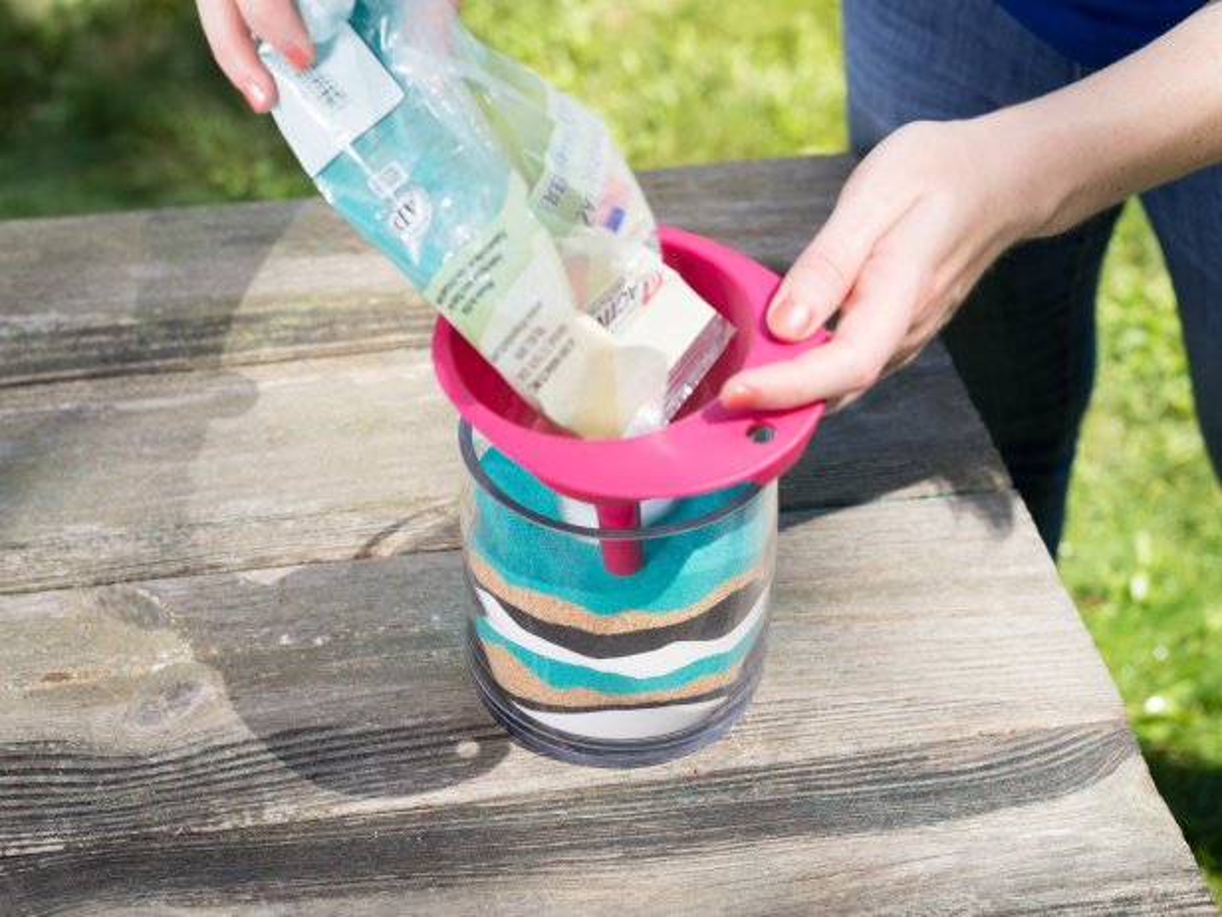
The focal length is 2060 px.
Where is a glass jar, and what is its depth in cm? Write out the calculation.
Position in the image: (610, 622)
Endpoints: (463, 554), (760, 665)
Span in the image = √((760 − 463)² + (665 − 554)²) = 317 px
Physical span ≈ 12.9 cm
Distance from the camera = focal length × physical span / span in the image = 2060 × 12.9 / 317 = 83.8 cm
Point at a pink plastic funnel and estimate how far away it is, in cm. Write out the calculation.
Position in the image: (679, 441)
Endpoints: (500, 449), (826, 338)
Span in the image = √((826 − 500)² + (449 − 338)²) = 344 px
Physical span ≈ 12.8 cm
Distance from the camera = focal length × physical span / span in the image = 2060 × 12.8 / 344 = 76.7 cm
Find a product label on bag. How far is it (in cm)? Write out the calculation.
Position in the image: (330, 98)
Endpoints: (288, 143), (371, 52)
Span in the image = √((371 − 288)² + (143 − 52)²) = 123 px
Physical span ≈ 4.5 cm
Distance from the camera = focal length × physical span / span in the image = 2060 × 4.5 / 123 = 75.4 cm
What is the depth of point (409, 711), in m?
0.89
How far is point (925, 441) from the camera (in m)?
1.02
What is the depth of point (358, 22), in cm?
75.9
